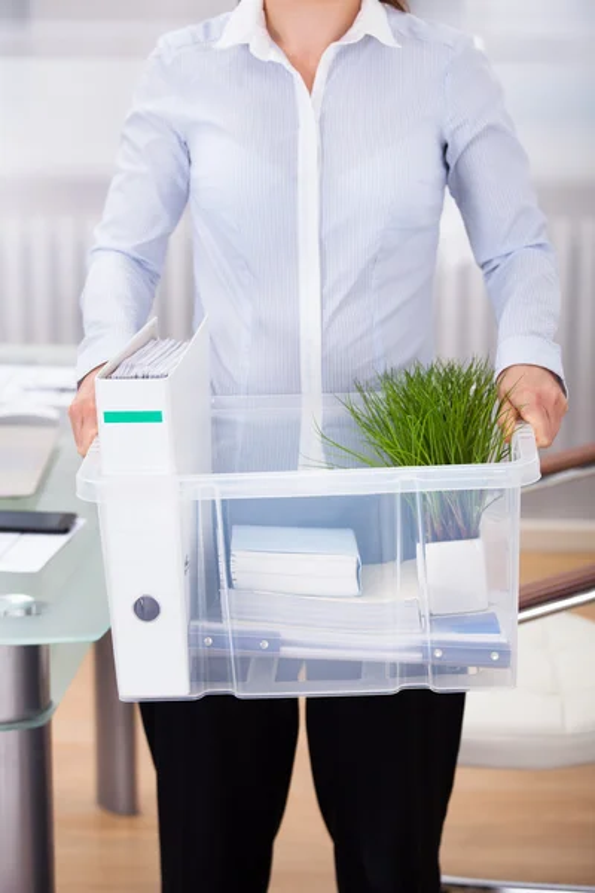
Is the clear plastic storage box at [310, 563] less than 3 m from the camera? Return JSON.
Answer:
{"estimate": true}
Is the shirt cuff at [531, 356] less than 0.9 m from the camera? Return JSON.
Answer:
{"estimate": false}
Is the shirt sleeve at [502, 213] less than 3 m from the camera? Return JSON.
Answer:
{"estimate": true}
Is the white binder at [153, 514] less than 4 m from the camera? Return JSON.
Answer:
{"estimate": true}
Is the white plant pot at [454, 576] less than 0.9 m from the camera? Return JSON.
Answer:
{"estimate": false}
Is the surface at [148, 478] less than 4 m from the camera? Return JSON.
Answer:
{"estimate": true}
